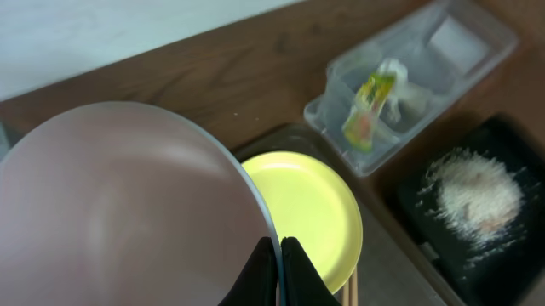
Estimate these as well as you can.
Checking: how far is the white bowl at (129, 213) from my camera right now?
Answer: I'd estimate 13.9 centimetres.
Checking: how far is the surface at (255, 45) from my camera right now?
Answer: I'd estimate 48.0 centimetres.
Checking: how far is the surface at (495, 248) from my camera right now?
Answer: I'd estimate 37.9 centimetres.
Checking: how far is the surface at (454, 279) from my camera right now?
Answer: I'd estimate 32.9 centimetres.
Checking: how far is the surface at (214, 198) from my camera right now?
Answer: I'd estimate 13.3 centimetres.
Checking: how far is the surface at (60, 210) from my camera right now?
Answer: I'd estimate 12.9 centimetres.
